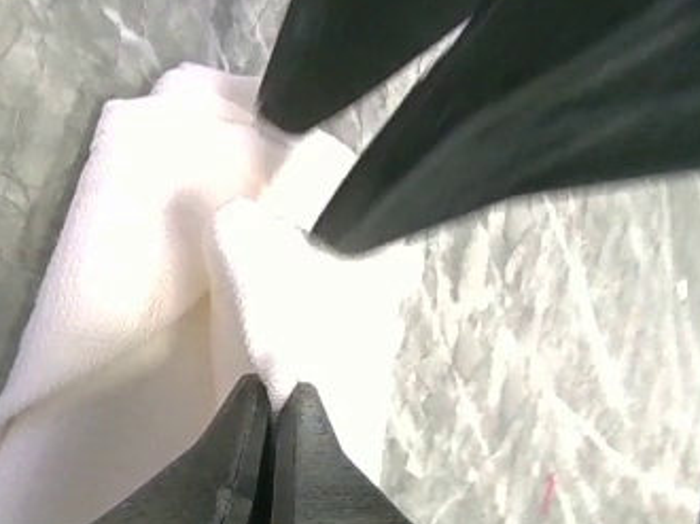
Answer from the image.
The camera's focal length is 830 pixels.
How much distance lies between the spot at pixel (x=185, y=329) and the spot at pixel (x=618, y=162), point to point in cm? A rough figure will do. 9
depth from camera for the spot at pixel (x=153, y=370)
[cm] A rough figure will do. 16
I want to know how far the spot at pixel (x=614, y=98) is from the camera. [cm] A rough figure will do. 11
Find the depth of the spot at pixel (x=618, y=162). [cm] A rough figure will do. 13
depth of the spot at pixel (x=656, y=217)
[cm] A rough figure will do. 35
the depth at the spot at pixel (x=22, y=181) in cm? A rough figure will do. 15
